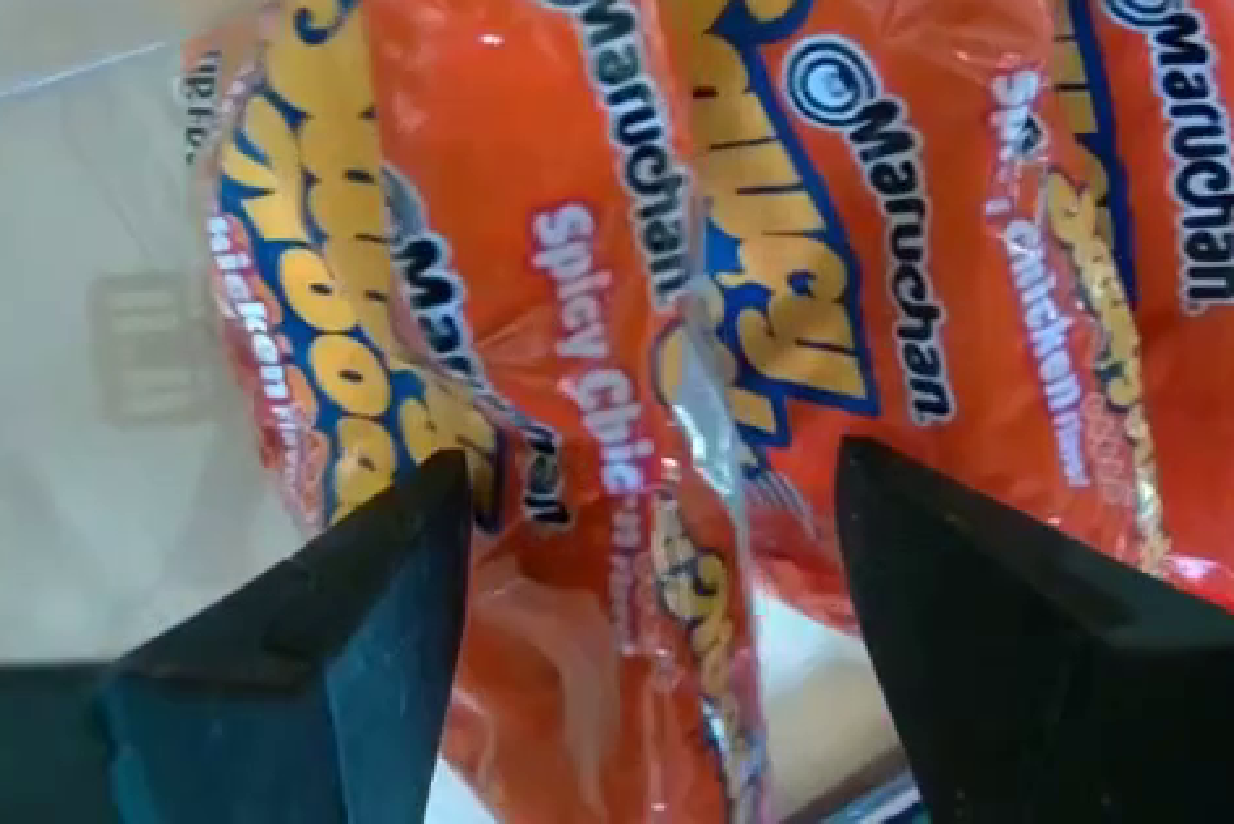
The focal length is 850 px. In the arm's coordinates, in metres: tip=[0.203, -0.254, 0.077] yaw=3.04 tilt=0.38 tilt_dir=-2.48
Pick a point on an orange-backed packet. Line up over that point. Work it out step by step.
Orange-backed packet: at (605, 731)
Going straight down, the gripper lands at: (635, 496)
Offset right in the picture ≈ -0.007 m
Offset up in the picture ≈ -0.026 m
Picture right, in the arm's axes = (cos(yaw), sin(yaw)) = (cos(3.04), sin(3.04)) = (-0.995, 0.101)
Picture up, in the arm's axes = (-sin(yaw), cos(yaw)) = (-0.101, -0.995)
Move = offset right × picture right + offset up × picture up = -0.007 × (-0.995, 0.101) + (-0.026) × (-0.101, -0.995) = (0.010, 0.025) m
Goal = tip + move = (0.203, -0.254) + (0.010, 0.025) = (0.213, -0.229) m
Length of the move = √(0.010² + 0.025²) = 0.027 m
Lined up before the move (within 0.02 m)? 0.027 ≥ 0.02, so no
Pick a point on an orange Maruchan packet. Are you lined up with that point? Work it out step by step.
Orange Maruchan packet: at (918, 312)
Going straight down, the gripper lands at: (635, 496)
Offset right in the picture ≈ 0.027 m
Offset up in the picture ≈ 0.024 m
Picture right, in the arm's axes = (cos(yaw), sin(yaw)) = (cos(3.04), sin(3.04)) = (-0.995, 0.101)
Picture up, in the arm's axes = (-sin(yaw), cos(yaw)) = (-0.101, -0.995)
Move = offset right × picture right + offset up × picture up = 0.027 × (-0.995, 0.101) + 0.024 × (-0.101, -0.995) = (-0.029, -0.021) m
Goal = tip + move = (0.203, -0.254) + (-0.029, -0.021) = (0.174, -0.275) m
Length of the move = √((-0.029)² + (-0.021)²) = 0.036 m
Lined up (within 0.02 m)? 0.036 ≥ 0.02, so no
